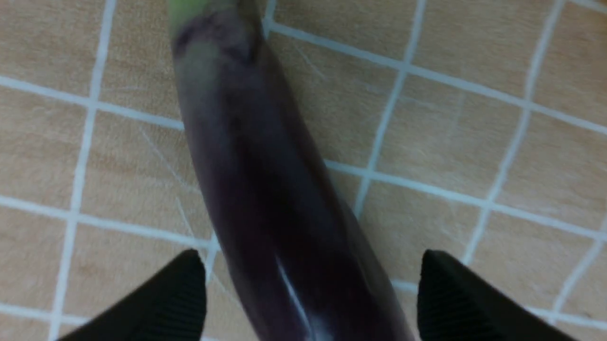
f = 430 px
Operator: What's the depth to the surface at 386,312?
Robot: 12.4 cm
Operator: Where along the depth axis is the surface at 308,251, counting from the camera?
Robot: 11.6 cm
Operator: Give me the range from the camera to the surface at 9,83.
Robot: 13.6 cm
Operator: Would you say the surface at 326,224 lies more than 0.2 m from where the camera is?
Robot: no
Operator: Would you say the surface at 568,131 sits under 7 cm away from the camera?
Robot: no
